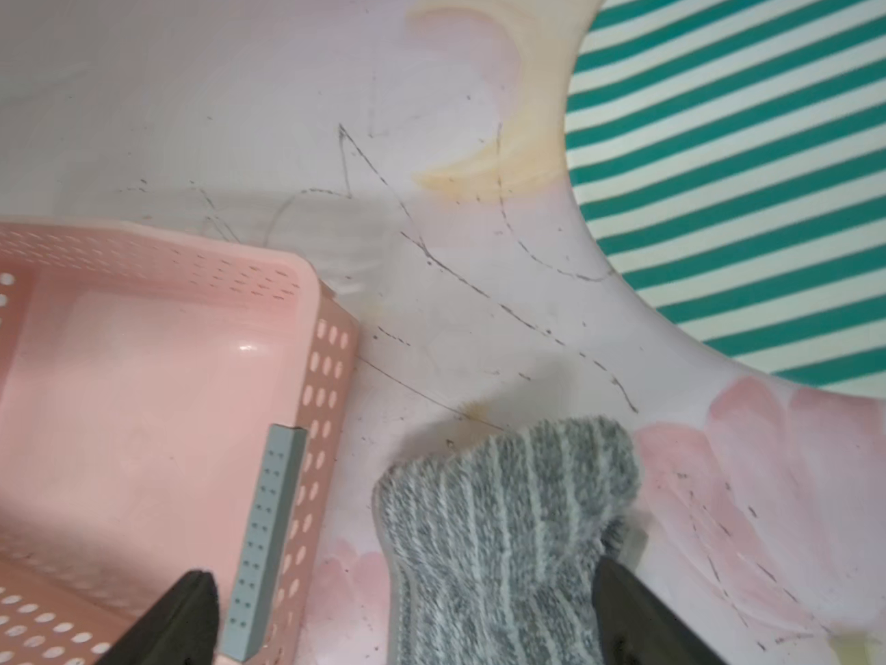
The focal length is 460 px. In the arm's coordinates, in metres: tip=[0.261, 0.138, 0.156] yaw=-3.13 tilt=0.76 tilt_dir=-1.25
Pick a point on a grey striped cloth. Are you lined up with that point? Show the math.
Grey striped cloth: at (508, 534)
Where the gripper would land if lowered straight down: (467, 530)
Gap right in the picture: about 0.017 m
Gap up in the picture: about -0.001 m
Picture right, in the arm's axes = (cos(yaw), sin(yaw)) = (cos(-3.13), sin(-3.13)) = (-1.000, -0.012)
Picture up, in the arm's axes = (-sin(yaw), cos(yaw)) = (0.012, -1.000)
Move = gap right * picture right + gap up * picture up = 0.017 * (-1.000, -0.012) + (-0.001) * (0.012, -1.000) = (-0.017, 0.001) m
Goal = tip + move = (0.261, 0.138) + (-0.017, 0.001) = (0.244, 0.139) m
Distance to move = sqrt((-0.017)^2 + 0.001^2) = 0.017 m
Lined up (within 0.02 m)? 0.017 < 0.02, so yes
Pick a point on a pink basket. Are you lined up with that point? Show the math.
Pink basket: at (174, 242)
Where the gripper would land if lowered straight down: (467, 530)
Gap right in the picture: about -0.128 m
Gap up in the picture: about 0.115 m
Picture right, in the arm's axes = (cos(yaw), sin(yaw)) = (cos(-3.13), sin(-3.13)) = (-1.000, -0.012)
Picture up, in the arm's axes = (-sin(yaw), cos(yaw)) = (0.012, -1.000)
Move = gap right * picture right + gap up * picture up = -0.128 * (-1.000, -0.012) + 0.115 * (0.012, -1.000) = (0.129, -0.113) m
Goal = tip + move = (0.261, 0.138) + (0.129, -0.113) = (0.390, 0.025) m
Distance to move = sqrt(0.129^2 + (-0.113)^2) = 0.171 m
Lined up (within 0.02 m)? 0.171 >= 0.02, so no
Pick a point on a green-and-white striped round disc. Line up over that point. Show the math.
Green-and-white striped round disc: at (813, 163)
Where the gripper would land if lowered straight down: (467, 530)
Gap right in the picture: about 0.164 m
Gap up in the picture: about 0.154 m
Picture right, in the arm's axes = (cos(yaw), sin(yaw)) = (cos(-3.13), sin(-3.13)) = (-1.000, -0.012)
Picture up, in the arm's axes = (-sin(yaw), cos(yaw)) = (0.012, -1.000)
Move = gap right * picture right + gap up * picture up = 0.164 * (-1.000, -0.012) + 0.154 * (0.012, -1.000) = (-0.162, -0.156) m
Goal = tip + move = (0.261, 0.138) + (-0.162, -0.156) = (0.099, -0.018) m
Distance to move = sqrt((-0.162)^2 + (-0.156)^2) = 0.225 m
Lined up before moving (within 0.02 m)? 0.225 >= 0.02, so no
